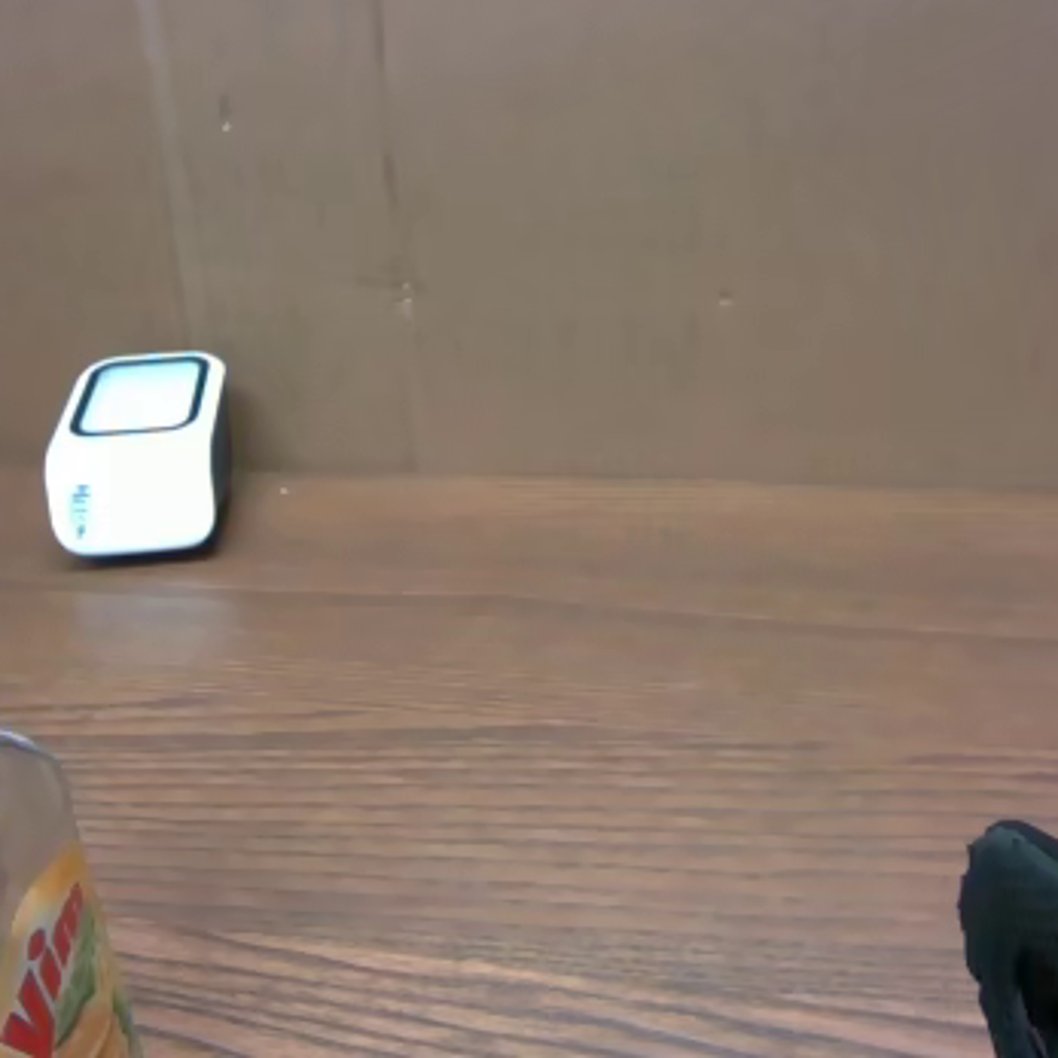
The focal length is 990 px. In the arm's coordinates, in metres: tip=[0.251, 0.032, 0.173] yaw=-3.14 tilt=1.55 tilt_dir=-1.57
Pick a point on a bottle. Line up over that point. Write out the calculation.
Bottle: at (44, 913)
Where the gripper would land: below the image
Offset right in the image ≈ -0.093 m
Offset up in the image ≈ 0.070 m
Image right, in the arm's axes = (cos(yaw), sin(yaw)) = (cos(-3.14), sin(-3.14)) = (-1.000, -0.002)
Image up, in the arm's axes = (-sin(yaw), cos(yaw)) = (0.002, -1.000)
Move = offset right × image right + offset up × image up = -0.093 × (-1.000, -0.002) + 0.070 × (0.002, -1.000) = (0.093, -0.070) m
Target = tip + move = (0.251, 0.032) + (0.093, -0.070) = (0.344, -0.038) m
Length of the move = √(0.093² + (-0.070)²) = 0.116 m
Lined up to begin with (within 0.02 m)? 0.116 ≥ 0.02, so no
